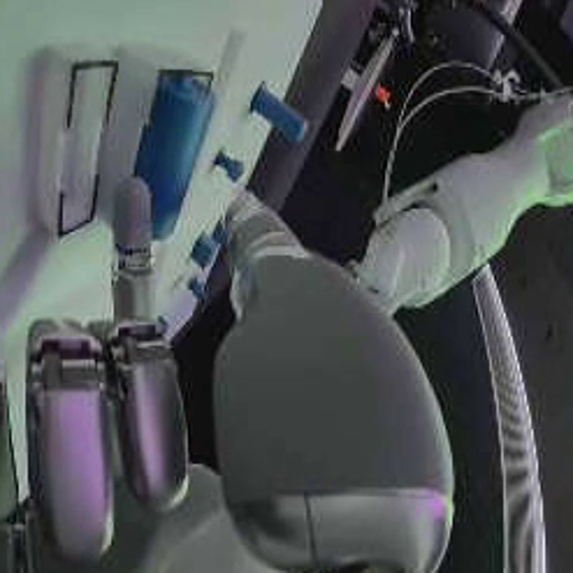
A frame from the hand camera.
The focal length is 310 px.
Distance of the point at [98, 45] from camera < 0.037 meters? No
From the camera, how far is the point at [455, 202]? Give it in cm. It's roughly 38.9 centimeters from the lens.
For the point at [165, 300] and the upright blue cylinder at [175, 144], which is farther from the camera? the point at [165, 300]
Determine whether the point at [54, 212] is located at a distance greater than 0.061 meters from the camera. Yes
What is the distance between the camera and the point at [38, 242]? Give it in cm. Around 9.9 centimeters.
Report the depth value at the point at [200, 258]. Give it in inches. It's about 10.7 inches away.
